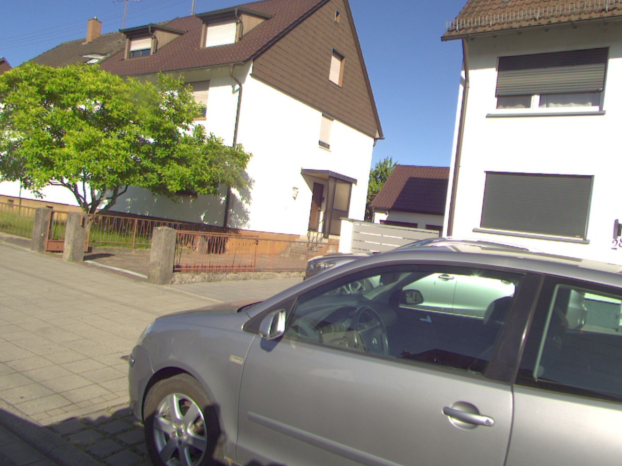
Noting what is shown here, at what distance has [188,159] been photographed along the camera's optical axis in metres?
12.0

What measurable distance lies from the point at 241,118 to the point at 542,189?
32.3 ft

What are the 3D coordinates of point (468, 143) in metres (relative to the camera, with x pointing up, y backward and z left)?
(2.13, -11.26, -3.91)

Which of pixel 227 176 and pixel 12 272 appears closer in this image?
pixel 12 272

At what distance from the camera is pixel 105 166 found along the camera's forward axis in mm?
11917

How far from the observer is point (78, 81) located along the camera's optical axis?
1320 centimetres

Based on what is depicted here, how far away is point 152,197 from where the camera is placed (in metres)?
18.4

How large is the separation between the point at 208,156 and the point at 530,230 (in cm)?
819

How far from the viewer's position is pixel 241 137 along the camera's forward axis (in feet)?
51.9

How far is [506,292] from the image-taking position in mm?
1876

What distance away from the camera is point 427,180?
89.0 ft

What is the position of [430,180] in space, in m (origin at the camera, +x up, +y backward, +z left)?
(2.97, -26.90, -7.06)

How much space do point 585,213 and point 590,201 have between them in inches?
10.2

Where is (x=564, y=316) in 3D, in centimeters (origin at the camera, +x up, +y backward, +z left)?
(-35, -196, -111)

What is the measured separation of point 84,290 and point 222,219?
8716mm

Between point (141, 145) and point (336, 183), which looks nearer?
point (141, 145)

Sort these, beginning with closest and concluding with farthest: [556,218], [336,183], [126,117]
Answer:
[556,218] < [126,117] < [336,183]

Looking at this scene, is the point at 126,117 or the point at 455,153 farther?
the point at 126,117

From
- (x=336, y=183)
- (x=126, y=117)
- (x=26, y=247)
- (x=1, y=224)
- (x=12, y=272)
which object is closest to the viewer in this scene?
(x=12, y=272)

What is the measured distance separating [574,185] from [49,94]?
13.8 m

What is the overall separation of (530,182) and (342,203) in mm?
9490

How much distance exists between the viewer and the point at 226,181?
522 inches

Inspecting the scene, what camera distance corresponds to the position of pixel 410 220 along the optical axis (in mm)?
25859
